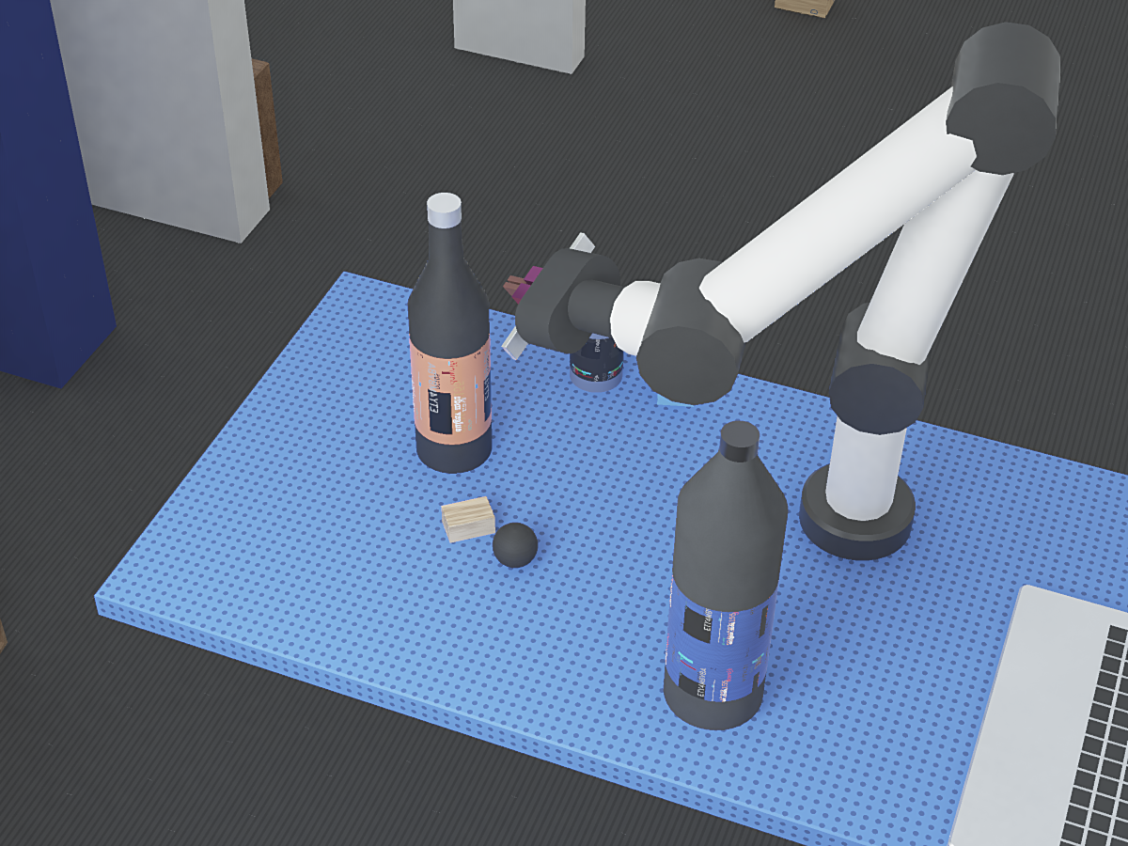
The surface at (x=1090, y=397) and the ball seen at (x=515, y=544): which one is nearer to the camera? the ball seen at (x=515, y=544)
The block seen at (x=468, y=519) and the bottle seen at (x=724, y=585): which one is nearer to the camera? the bottle
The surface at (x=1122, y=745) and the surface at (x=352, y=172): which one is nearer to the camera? the surface at (x=1122, y=745)
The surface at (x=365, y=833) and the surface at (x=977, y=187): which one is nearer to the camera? the surface at (x=977, y=187)
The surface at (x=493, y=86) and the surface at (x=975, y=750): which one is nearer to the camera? the surface at (x=975, y=750)
